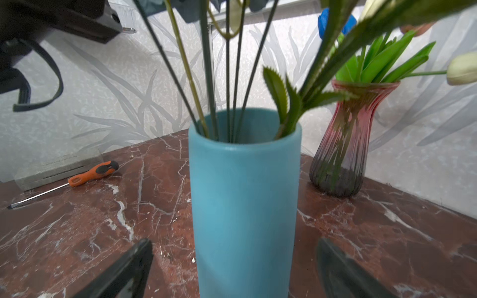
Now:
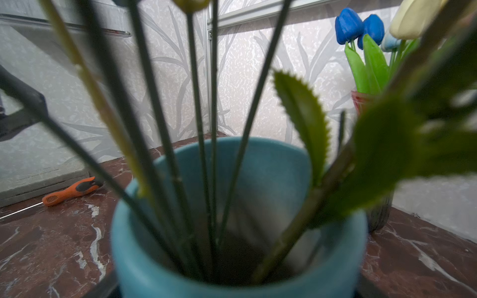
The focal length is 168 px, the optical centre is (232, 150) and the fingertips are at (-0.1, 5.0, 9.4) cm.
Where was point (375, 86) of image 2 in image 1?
[347, 75]
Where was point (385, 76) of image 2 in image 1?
[354, 66]
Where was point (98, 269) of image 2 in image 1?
[127, 230]
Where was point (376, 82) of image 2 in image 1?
[348, 71]
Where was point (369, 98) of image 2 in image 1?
[343, 85]
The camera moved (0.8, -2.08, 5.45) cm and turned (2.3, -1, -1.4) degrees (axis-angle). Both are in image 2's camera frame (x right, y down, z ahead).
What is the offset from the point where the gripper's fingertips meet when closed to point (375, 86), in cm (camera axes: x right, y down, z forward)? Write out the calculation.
Same point in image 1: (347, 75)
Lens distortion: small
With the camera's turn undone = (347, 75) rotated by (-2.3, 1, 1.4) degrees = (351, 85)
Disparity in x = 351 - 375 = -24 px
Pixels from centre = 351 - 232 = 119 px
Depth = (focal length * move right - pixels from centre * move ahead) / disparity = (168 * 0.8 - 119 * 5.45) / (-24) = (134.4 - 648.55) / (-24) = -514.15 / (-24) = 21.4 cm
Right of the camera: about 18.2 cm
Down from the camera: about -7.7 cm
Offset = (right, down, depth) - fingertips = (18.2, -7.7, 21.4) - (-0.1, 5.0, 9.4) = (18.3, -12.7, 12.0) cm
Between the fingers? no
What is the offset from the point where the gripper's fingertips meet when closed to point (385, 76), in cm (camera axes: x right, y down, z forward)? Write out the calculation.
Same point in image 1: (354, 66)
Lens distortion: small
With the camera's turn undone = (354, 66) rotated by (-2.3, 1, 1.4) degrees = (358, 76)
Disparity in x = 358 - 385 = -27 px
Pixels from centre = 358 - 232 = 126 px
Depth = (focal length * move right - pixels from centre * move ahead) / disparity = (168 * 0.8 - 126 * 5.45) / (-27) = (134.4 - 686.7) / (-27) = -552.3 / (-27) = 20.5 cm
Right of the camera: about 18.7 cm
Down from the camera: about -8.5 cm
Offset = (right, down, depth) - fingertips = (18.7, -8.5, 20.5) - (-0.1, 5.0, 9.4) = (18.8, -13.5, 11.1) cm
Between the fingers? no
